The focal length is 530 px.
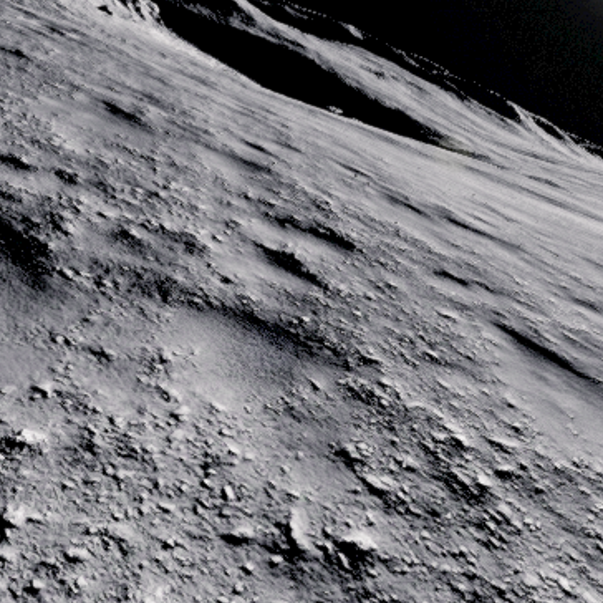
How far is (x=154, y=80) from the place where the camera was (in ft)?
33.4

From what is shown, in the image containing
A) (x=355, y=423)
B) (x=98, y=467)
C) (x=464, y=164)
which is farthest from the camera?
(x=464, y=164)

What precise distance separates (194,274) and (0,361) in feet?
4.71

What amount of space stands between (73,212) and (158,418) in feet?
6.99

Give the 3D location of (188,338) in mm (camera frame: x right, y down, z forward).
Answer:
(-598, 183, 3072)

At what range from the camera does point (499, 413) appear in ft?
11.1

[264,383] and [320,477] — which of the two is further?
[264,383]

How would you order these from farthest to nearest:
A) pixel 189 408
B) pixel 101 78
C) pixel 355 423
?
pixel 101 78
pixel 355 423
pixel 189 408

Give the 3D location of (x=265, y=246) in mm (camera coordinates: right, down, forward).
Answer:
(-280, -498, 4614)

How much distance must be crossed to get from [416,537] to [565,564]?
744mm

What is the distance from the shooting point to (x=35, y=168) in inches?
176

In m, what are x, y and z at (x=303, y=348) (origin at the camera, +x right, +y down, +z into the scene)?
(0.04, 0.27, 3.35)

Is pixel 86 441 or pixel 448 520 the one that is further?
pixel 448 520

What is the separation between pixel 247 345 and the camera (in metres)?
3.20

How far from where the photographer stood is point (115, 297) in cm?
321

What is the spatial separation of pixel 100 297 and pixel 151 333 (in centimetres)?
40

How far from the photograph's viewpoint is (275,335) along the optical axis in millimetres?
3387

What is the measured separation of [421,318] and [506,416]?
1151mm

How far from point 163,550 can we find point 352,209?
5189mm

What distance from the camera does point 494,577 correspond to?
2.25m

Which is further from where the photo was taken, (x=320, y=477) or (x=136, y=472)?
(x=320, y=477)

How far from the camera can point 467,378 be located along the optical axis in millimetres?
3655

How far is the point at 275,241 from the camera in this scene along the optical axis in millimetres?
4790
